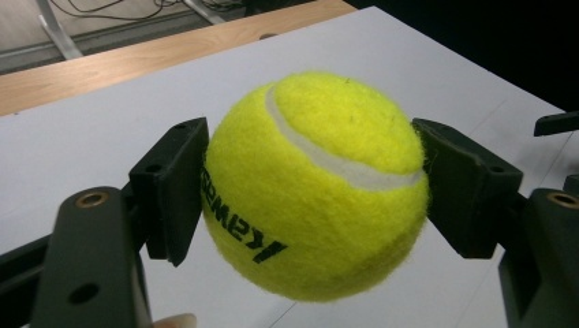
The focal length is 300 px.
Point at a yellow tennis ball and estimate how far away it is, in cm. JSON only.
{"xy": [314, 183], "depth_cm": 6.8}
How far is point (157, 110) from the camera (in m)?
0.316
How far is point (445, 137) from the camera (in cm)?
9.2
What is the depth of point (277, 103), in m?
0.077
